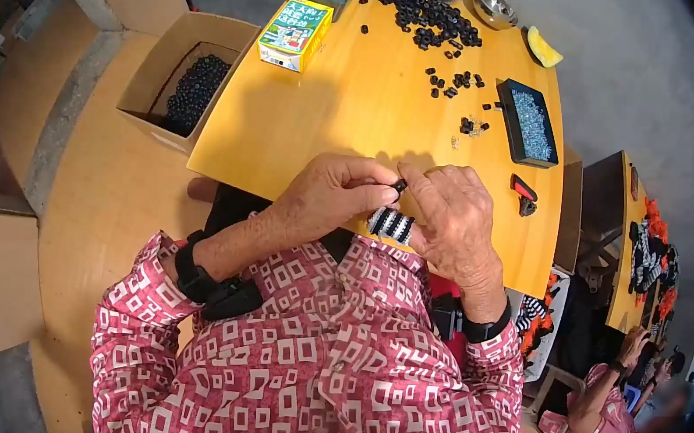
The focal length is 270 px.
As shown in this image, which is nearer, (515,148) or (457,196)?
(457,196)

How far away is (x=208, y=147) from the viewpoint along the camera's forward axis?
0.278 m

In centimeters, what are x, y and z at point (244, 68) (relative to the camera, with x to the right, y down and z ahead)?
(-13.1, -19.5, 29.7)

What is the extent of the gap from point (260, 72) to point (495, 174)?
14.55 inches

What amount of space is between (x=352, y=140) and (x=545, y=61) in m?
0.521

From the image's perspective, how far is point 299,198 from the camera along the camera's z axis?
22.2 centimetres

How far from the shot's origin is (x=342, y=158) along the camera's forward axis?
23.4cm

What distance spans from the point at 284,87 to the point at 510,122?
35.7 centimetres

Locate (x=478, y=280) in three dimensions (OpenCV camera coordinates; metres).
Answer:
(0.135, 0.065, 0.247)

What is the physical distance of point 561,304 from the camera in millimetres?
681

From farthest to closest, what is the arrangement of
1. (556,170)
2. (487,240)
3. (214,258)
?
(556,170) > (487,240) > (214,258)

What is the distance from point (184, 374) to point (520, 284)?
1.495 feet

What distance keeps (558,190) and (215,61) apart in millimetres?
1022

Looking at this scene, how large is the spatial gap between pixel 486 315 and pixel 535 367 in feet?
2.586

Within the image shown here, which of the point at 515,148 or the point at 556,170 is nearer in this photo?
the point at 515,148

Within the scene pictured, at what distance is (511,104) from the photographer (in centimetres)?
36.2

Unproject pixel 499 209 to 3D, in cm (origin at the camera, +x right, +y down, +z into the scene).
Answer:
(23.6, -1.0, 36.8)

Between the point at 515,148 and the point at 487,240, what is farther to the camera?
the point at 515,148

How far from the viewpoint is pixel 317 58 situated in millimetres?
319

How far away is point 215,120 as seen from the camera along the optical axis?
0.282 meters

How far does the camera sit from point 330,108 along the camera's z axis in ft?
1.048

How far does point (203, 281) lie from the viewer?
217 millimetres

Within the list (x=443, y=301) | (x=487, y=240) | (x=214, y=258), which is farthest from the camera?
(x=443, y=301)
